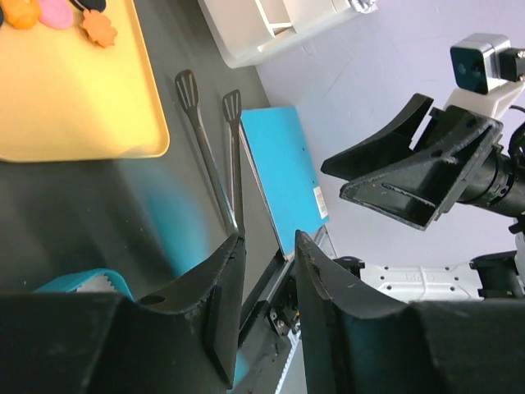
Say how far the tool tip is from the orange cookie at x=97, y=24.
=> roughly 365 mm
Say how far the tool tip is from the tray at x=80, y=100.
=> roughly 302 mm
